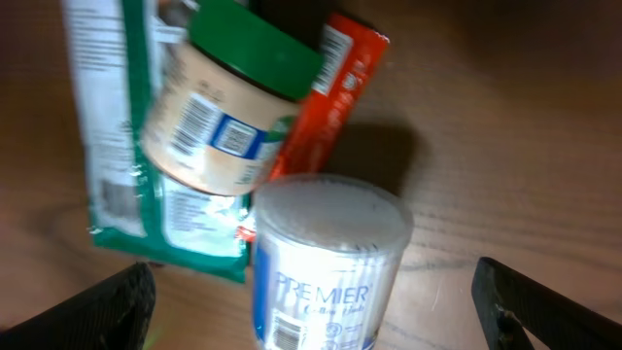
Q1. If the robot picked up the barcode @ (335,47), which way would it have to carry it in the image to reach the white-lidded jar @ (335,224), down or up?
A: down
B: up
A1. A

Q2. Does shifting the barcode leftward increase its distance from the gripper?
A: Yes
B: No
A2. B

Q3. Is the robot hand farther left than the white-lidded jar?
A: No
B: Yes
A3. B

